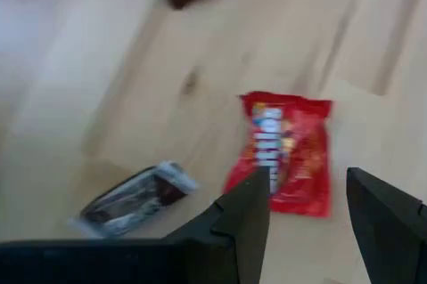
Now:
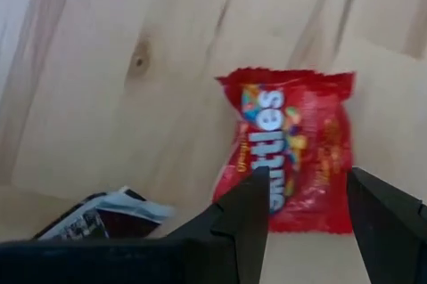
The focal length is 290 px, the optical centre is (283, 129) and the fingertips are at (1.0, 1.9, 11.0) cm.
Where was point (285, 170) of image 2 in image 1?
[279, 162]
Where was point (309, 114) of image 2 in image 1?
[298, 125]
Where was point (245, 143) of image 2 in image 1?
[253, 140]
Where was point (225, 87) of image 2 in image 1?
[242, 102]
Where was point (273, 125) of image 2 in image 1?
[272, 130]
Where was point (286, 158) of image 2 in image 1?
[280, 153]
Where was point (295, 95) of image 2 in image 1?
[289, 112]
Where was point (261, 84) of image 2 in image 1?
[267, 102]
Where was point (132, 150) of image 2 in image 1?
[177, 140]
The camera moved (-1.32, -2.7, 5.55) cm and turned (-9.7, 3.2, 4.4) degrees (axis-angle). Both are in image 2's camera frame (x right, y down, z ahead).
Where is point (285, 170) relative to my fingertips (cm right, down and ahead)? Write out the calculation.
Same point in image 1: (279, 162)
Lens distortion: small
Corrected for the turn = (279, 162) rotated by (9.7, -3.2, -4.4) degrees = (263, 114)
Shift in y = 114 - 170 = -56 px
Pixels from centre = 114 - 129 = -15 px
Depth = (focal length × move down - pixels from centre × move ahead) / shift = (290 × (-2.7) - (-15) × 5.55) / (-56) = (-783 - (-83.25)) / (-56) = -699.75 / (-56) = 12.5 cm
Right of the camera = (x - centre x) × depth / focal length = (285 - 283) × 12.5 / 290 = 0.1 cm
Down from the camera = (y - centre y) × depth / focal length = (170 - 129) × 12.5 / 290 = 1.8 cm
From the fingertips = (right, down, depth) - fingertips = (0.1, 1.8, 12.5) - (1.0, 1.9, 11.0) = (-0.9, -0.1, 1.5) cm
Between the fingers? maybe
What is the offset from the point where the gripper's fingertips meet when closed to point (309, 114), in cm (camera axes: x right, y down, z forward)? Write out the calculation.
Same point in image 1: (298, 125)
Lens distortion: small
Corrected for the turn = (298, 125) rotated by (9.7, -3.2, -4.4) degrees = (280, 75)
Shift in y = 75 - 114 = -39 px
Pixels from centre = 75 - 129 = -54 px
Depth = (focal length × move down - pixels from centre × move ahead) / shift = (290 × (-2.7) - (-54) × 5.55) / (-39) = (-783 - (-299.7)) / (-39) = -483.3 / (-39) = 12.4 cm
Right of the camera = (x - centre x) × depth / focal length = (309 - 283) × 12.4 / 290 = 1.1 cm
Down from the camera = (y - centre y) × depth / focal length = (114 - 129) × 12.4 / 290 = -0.6 cm
From the fingertips = (right, down, depth) - fingertips = (1.1, -0.6, 12.4) - (1.0, 1.9, 11.0) = (0.1, -2.5, 1.4) cm
Between the fingers? no
